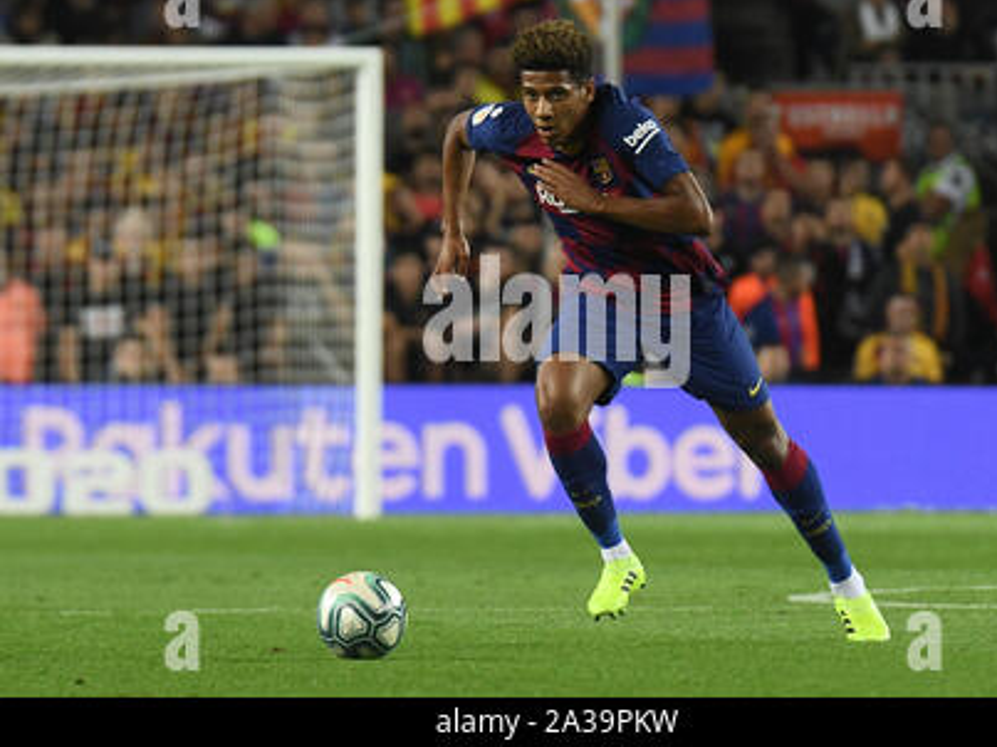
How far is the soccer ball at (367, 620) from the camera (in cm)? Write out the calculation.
Edges: (316, 614), (407, 614)
Real size: about 30.2 cm
Size in the image = 407 - 316 = 91 px
Focal length: about 2440 px
Depth = focal length * real size / size in the image = 2440 * 30.2 / 91 = 809.8 cm
